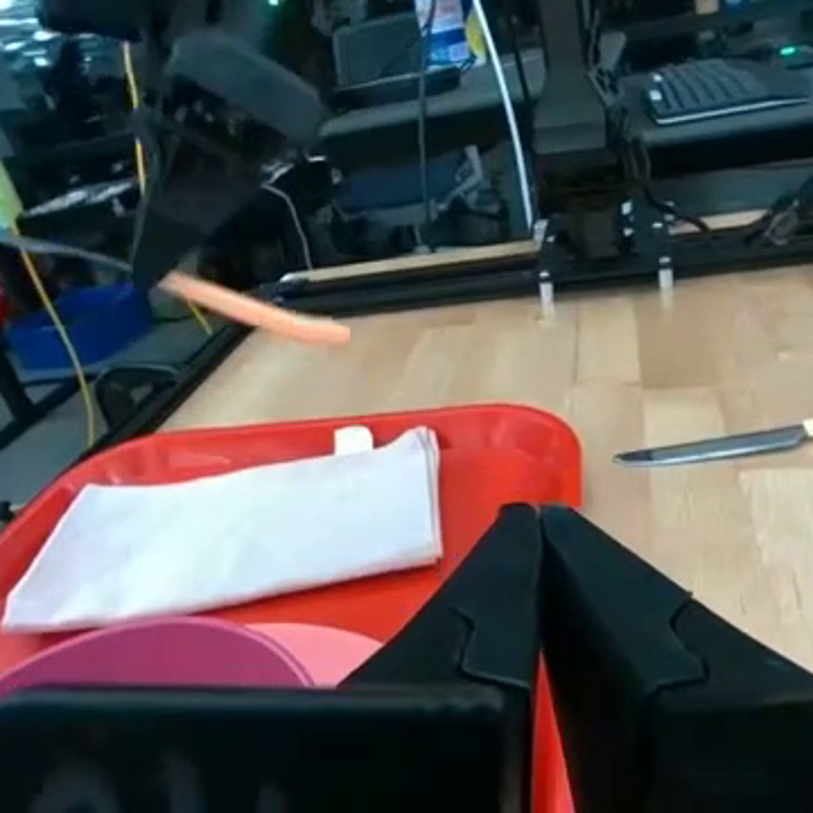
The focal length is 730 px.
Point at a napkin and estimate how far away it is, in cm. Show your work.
Pixel: (263, 531)
Endpoints: (27, 569), (436, 497)
Size in the image = sqrt((436 - 27)^2 + (569 - 497)^2) = 415 px
Real size ≈ 22.7 cm
Distance = focal length * real size / size in the image = 730 * 22.7 / 415 = 39.9 cm
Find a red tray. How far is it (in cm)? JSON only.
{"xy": [509, 443], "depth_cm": 45.5}
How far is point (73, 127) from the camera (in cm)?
327.8
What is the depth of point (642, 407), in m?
0.480
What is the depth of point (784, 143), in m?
0.866
